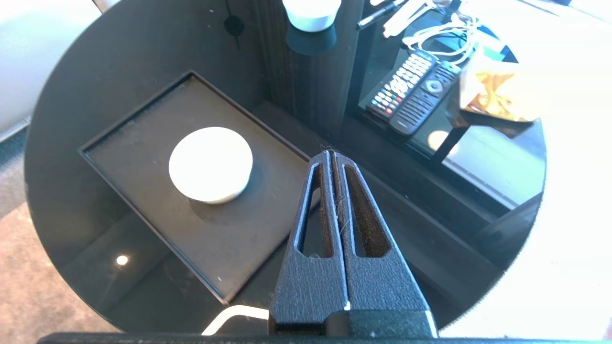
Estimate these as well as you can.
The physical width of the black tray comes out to 24cm.
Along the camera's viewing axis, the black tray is 46cm out.
